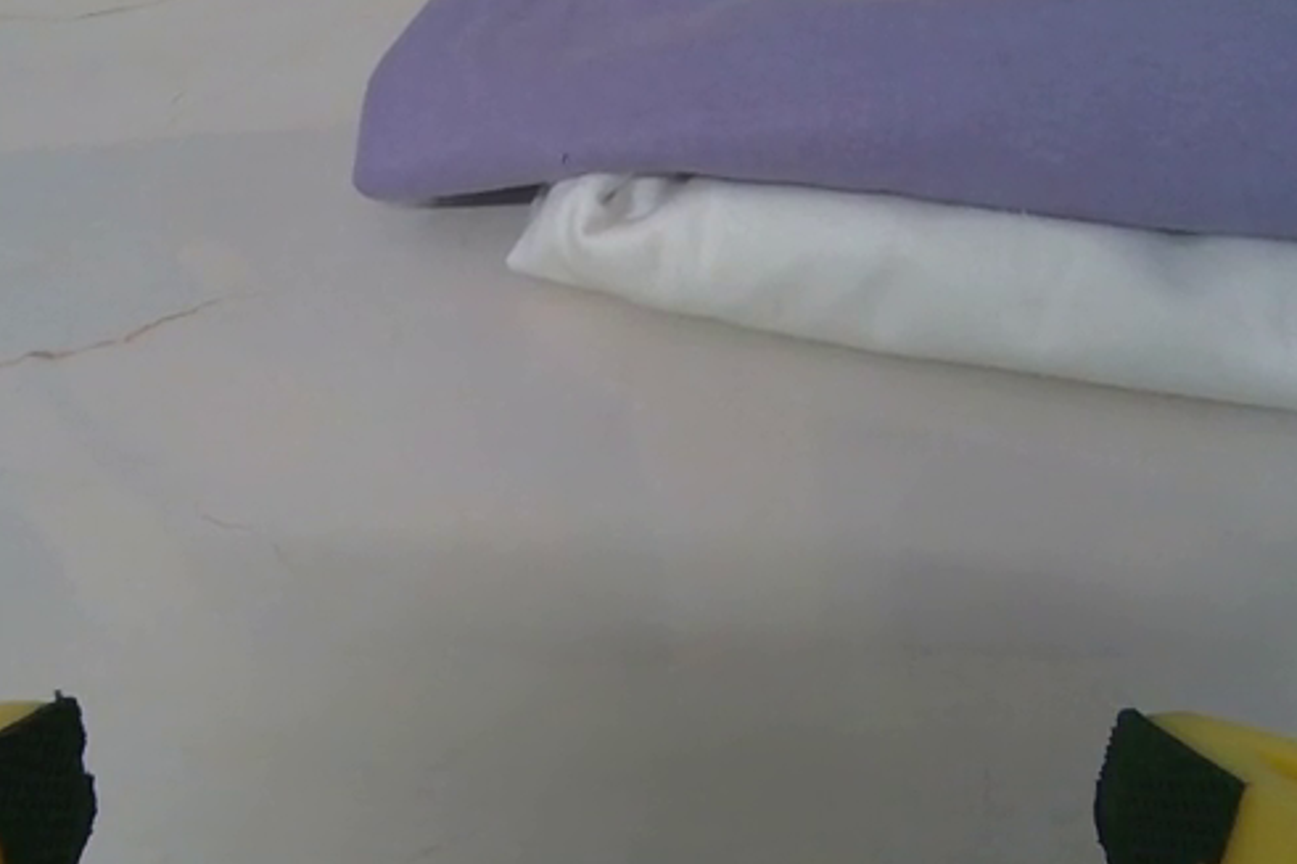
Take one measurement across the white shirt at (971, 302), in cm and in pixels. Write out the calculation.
Physical size ≈ 3.0 cm
Edges: (965, 363), (981, 208)
Apparent size = √((981 - 965)² + (363 - 208)²) = 156 px
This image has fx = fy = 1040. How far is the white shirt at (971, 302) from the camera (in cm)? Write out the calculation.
Depth = focal length × physical size / apparent size = 1040 × 3.0 / 156 = 20.0 cm
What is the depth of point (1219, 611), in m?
0.17
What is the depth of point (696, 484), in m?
0.20
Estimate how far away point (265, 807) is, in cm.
17.1
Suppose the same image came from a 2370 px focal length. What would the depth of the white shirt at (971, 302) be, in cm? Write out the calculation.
Depth = focal length × physical size / apparent size = 2370 × 3.0 / 156 = 45.6 cm
